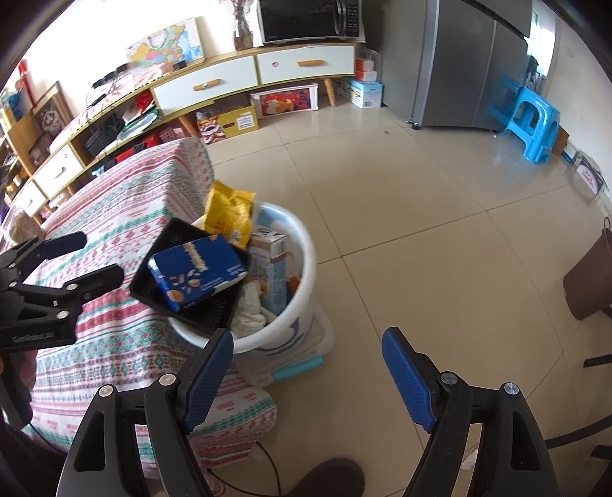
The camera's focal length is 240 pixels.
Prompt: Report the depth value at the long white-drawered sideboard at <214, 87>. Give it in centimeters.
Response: 84.3 centimeters.

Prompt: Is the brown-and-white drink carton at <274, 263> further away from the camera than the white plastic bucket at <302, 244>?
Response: Yes.

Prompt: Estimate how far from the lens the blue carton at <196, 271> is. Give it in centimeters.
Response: 21.7 centimeters.

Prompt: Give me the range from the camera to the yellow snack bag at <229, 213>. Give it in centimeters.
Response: 28.5 centimeters.

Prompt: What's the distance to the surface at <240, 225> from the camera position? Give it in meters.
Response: 0.288 meters.

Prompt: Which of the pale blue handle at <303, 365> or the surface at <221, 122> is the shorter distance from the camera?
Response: The pale blue handle at <303, 365>.

